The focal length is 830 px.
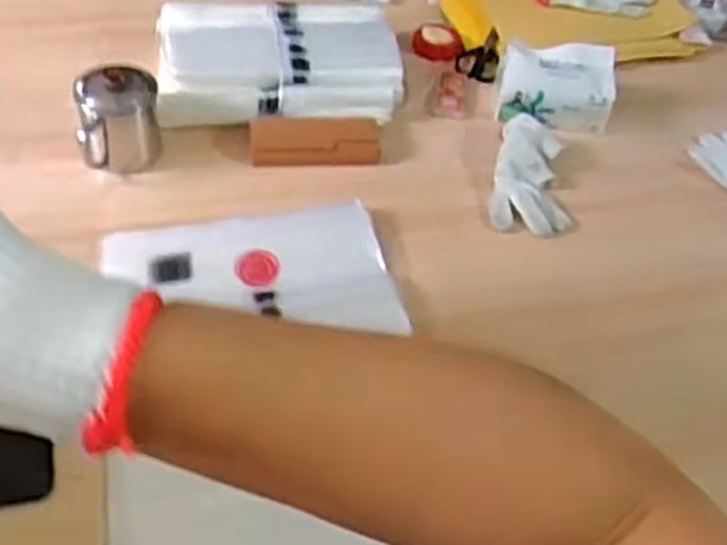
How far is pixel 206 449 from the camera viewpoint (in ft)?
0.827

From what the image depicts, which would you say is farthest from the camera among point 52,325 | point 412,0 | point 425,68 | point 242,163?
point 412,0

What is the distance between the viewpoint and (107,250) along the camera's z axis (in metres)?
0.851

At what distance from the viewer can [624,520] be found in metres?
0.281

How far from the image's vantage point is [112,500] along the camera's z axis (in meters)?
0.677

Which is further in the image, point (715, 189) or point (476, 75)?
point (476, 75)

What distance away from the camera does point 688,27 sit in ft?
3.781

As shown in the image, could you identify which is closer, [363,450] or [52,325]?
[52,325]

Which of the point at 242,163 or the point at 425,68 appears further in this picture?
the point at 425,68

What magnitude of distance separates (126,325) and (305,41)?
862 mm

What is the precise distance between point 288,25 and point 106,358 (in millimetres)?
900

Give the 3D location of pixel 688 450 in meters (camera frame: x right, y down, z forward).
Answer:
(0.428, 0.234, 1.093)

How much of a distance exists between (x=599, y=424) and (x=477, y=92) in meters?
0.872

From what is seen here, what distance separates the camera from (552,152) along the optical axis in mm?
981

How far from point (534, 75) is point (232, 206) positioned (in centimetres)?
39.9

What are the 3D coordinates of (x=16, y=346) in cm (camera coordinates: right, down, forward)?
(-8.9, 1.9, 21.2)

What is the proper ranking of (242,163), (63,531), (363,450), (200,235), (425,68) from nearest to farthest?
(363,450) < (63,531) < (200,235) < (242,163) < (425,68)

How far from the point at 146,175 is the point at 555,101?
0.502 metres

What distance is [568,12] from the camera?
1.205 m

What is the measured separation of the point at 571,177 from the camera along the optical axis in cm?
97.9

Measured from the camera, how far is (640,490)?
0.288 metres

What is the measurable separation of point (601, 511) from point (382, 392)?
90 mm

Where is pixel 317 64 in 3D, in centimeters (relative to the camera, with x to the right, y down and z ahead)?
(-5.7, -25.5, 101.1)
